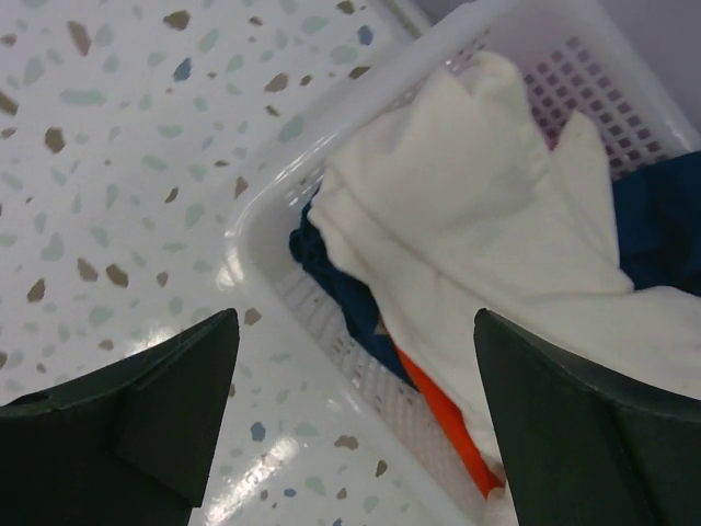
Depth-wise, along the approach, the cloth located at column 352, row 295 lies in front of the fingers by 9.5 cm.
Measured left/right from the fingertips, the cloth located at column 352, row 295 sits 0.4 cm left.
